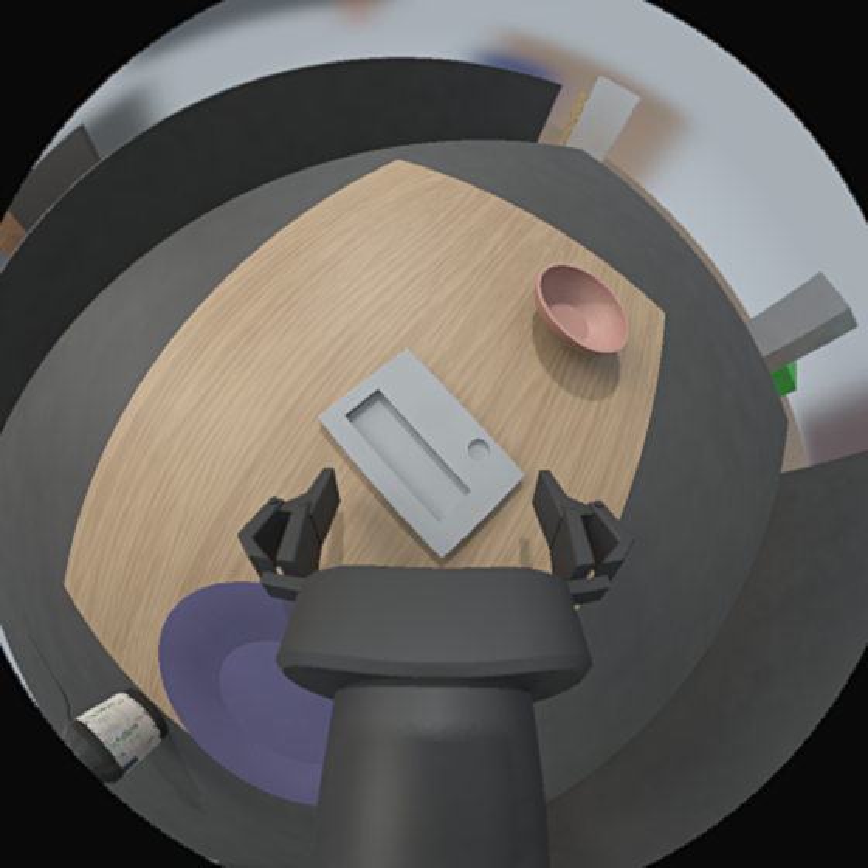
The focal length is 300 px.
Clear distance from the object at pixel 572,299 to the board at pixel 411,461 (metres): 0.090 metres
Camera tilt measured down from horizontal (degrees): 74°
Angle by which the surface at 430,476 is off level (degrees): 0°
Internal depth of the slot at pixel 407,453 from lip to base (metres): 0.006 metres
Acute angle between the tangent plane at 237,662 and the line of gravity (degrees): 90°
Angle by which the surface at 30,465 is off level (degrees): 0°
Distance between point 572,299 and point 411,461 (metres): 0.202 metres
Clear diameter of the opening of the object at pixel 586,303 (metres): 0.084 metres
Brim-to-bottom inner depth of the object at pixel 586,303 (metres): 0.028 metres
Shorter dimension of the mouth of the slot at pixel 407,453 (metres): 0.027 metres
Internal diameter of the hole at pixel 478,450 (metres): 0.014 metres
